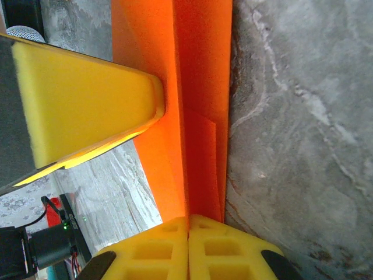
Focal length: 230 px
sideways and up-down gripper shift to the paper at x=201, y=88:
right by 0.4 centimeters, then up by 5.5 centimeters
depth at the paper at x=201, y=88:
7.7 centimeters
